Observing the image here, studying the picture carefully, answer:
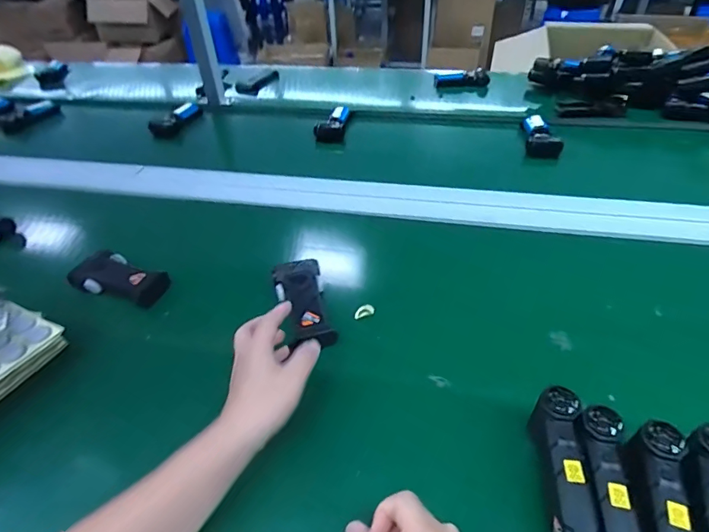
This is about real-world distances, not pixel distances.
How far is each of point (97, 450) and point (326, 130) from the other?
770 mm

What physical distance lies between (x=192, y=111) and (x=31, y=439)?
2.801ft

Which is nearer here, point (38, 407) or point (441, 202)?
point (38, 407)

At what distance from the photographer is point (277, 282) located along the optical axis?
2.103ft

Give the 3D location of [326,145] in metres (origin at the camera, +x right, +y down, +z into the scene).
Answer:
(-0.070, -0.301, 1.080)

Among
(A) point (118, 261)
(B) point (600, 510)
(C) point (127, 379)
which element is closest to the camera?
(B) point (600, 510)

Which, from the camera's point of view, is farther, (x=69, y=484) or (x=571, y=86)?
(x=571, y=86)

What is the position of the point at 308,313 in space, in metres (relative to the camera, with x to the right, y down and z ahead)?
(-0.063, 0.064, 0.590)

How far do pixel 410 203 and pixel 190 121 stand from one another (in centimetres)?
63.2

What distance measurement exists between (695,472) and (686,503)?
33 millimetres

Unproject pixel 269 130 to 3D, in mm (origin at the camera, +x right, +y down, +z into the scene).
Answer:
(-290, -460, 1470)

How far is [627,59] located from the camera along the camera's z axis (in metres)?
1.017

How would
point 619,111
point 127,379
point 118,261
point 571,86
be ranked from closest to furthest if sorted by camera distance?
point 127,379 → point 118,261 → point 619,111 → point 571,86

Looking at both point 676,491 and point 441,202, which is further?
point 441,202

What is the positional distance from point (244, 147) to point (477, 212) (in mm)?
841

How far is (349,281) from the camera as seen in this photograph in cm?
120.9

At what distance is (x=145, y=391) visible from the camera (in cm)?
65.3

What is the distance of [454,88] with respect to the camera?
1.223 m

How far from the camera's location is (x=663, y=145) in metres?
0.976

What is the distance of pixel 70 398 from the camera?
1.951ft

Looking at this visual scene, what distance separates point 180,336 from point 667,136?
1.091 m

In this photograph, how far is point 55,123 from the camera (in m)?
1.301

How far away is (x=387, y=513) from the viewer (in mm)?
371
